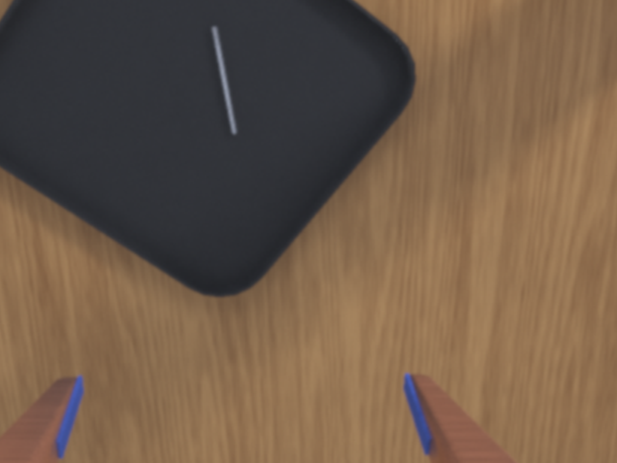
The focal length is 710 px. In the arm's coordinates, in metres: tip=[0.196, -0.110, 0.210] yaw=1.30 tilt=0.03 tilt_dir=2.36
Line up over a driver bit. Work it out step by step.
Driver bit: pixel (224, 79)
Going straight down, the gripper lands at: (236, 93)
Gap right in the image ~ -0.006 m
Gap up in the image ~ 0.008 m
Image right, in the arm's axes = (cos(yaw), sin(yaw)) = (cos(1.30), sin(1.30)) = (0.267, 0.964)
Image up, in the arm's axes = (-sin(yaw), cos(yaw)) = (-0.964, 0.267)
Move = gap right * image right + gap up * image up = -0.006 * (0.267, 0.964) + 0.008 * (-0.964, 0.267) = (-0.009, -0.004) m
New position = tip + move = (0.196, -0.110) + (-0.009, -0.004) = (0.187, -0.114) m
Length of the move = sqrt((-0.009)**2 + (-0.004)**2) = 0.010 m
Already lined up (within 0.02 m)? 0.010 < 0.02, so yes
